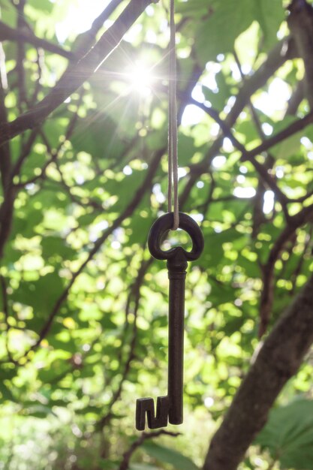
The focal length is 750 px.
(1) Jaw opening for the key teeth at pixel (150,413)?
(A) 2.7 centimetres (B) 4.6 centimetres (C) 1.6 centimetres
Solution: (C) 1.6 centimetres
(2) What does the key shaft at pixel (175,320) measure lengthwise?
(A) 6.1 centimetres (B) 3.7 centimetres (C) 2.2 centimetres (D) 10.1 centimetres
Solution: (D) 10.1 centimetres
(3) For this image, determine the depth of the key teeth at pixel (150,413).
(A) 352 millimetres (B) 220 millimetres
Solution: (A) 352 millimetres
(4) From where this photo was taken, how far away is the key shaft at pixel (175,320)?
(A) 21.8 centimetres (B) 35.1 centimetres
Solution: (B) 35.1 centimetres
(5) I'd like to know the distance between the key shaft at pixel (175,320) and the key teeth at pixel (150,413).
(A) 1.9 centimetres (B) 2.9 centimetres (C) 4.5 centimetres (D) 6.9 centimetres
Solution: (C) 4.5 centimetres
